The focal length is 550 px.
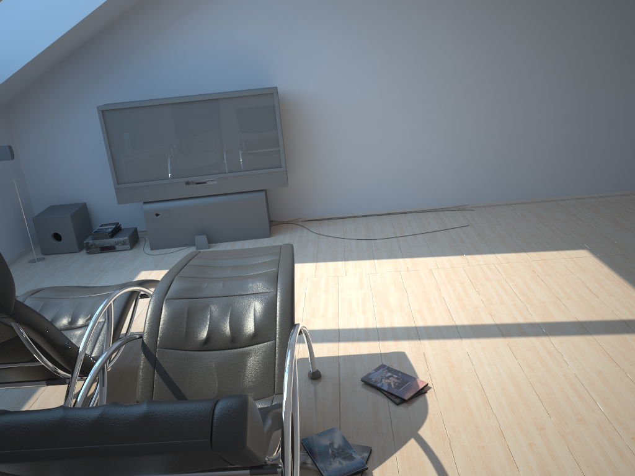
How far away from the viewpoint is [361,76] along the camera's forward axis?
216 inches

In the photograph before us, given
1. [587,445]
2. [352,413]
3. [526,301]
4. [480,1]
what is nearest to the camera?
[587,445]

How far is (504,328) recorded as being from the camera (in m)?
3.42

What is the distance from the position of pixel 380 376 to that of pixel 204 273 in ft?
3.63

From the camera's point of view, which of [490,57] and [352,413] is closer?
[352,413]

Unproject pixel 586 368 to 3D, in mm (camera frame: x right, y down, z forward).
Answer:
(1442, 700, 2950)

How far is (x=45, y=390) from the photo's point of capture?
3.25m

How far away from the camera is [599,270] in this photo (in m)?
4.09

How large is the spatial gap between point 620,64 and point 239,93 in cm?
372

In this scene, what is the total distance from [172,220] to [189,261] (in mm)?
2536

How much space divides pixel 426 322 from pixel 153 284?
5.86 feet

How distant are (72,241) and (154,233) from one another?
35.6 inches

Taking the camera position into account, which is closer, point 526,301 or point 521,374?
point 521,374

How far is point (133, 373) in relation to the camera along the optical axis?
3339mm

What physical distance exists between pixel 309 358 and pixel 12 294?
1.53 meters

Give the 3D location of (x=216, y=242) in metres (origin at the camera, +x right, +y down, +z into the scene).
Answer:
(-1.02, 0.04, 5.55)

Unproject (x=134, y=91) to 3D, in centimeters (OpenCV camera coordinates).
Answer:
(-187, -149, 560)

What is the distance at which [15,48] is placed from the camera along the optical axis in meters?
4.84

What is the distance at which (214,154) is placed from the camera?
17.5 feet

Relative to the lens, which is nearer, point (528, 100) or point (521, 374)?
point (521, 374)

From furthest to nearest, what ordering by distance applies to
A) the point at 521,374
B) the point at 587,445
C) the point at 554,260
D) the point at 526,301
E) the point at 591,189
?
the point at 591,189 > the point at 554,260 > the point at 526,301 > the point at 521,374 > the point at 587,445

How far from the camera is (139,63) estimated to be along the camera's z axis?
551 cm

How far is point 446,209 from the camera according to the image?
19.4 feet
